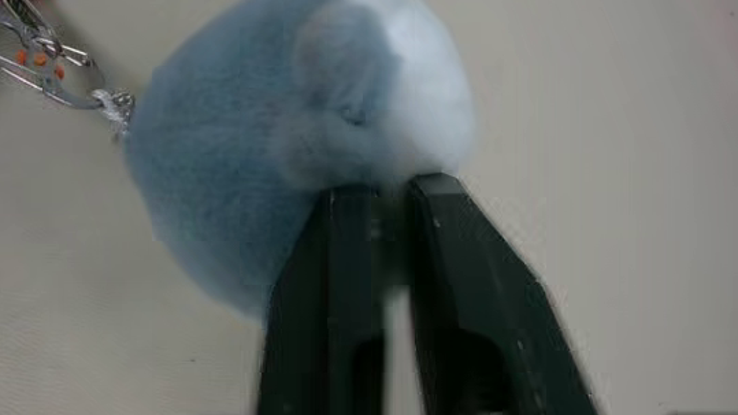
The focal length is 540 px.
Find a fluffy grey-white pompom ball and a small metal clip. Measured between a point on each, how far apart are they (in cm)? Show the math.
Fluffy grey-white pompom ball: pixel (299, 132), depth ≈ 8.8 cm
Small metal clip: pixel (28, 55), depth ≈ 13.8 cm
Gap in the image plane ≈ 7.4 cm
Depth gap = 13.8 - 8.8 = 5.0 cm
Total distance = sqrt(gap in the image plane^2 + depth gap^2) = sqrt(7.4^2 + 5.0^2) = 8.9 cm
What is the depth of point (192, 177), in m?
0.095
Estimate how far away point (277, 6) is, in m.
0.099
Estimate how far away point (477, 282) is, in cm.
6.8
